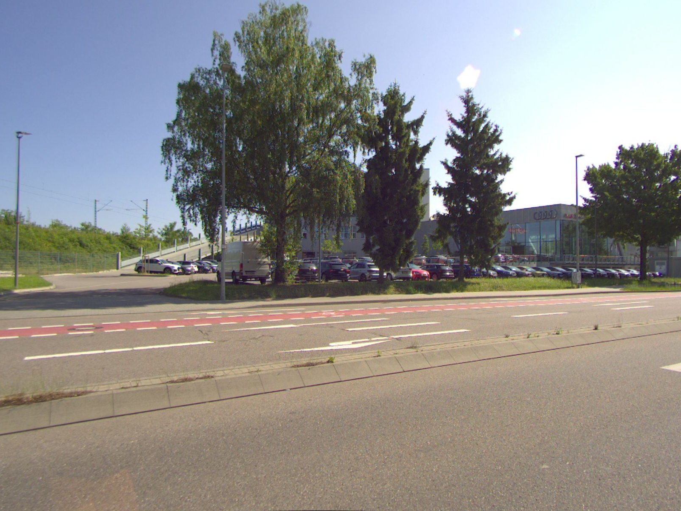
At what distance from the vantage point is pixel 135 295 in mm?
18902

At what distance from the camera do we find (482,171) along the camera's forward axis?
29940 millimetres

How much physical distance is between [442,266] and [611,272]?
87.3 ft

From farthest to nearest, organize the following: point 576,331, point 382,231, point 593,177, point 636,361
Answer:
point 593,177 → point 382,231 → point 576,331 → point 636,361

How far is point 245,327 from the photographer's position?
962 cm

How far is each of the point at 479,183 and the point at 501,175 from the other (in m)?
1.46

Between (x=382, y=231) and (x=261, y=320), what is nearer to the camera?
(x=261, y=320)

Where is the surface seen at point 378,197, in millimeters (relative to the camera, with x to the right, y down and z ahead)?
(2195, -3233, 24693)

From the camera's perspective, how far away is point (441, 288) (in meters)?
26.3

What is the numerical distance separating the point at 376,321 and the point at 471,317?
112 inches

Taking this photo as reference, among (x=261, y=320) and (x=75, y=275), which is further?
(x=75, y=275)

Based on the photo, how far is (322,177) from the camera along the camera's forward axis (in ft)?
66.7

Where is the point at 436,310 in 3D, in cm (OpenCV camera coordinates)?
(311, 170, 1370)

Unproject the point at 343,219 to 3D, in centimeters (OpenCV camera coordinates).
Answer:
(13, -186, 2266)

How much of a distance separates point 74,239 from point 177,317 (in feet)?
178

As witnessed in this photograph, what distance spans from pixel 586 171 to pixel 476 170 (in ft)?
86.2

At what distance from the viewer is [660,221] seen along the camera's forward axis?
4022 cm

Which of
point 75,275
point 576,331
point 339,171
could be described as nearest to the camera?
point 576,331

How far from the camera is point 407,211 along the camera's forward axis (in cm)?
2478

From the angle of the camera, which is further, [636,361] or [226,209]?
[226,209]

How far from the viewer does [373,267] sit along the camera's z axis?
2947 cm

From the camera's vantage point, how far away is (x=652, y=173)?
41.9 m

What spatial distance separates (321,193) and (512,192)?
50.7ft
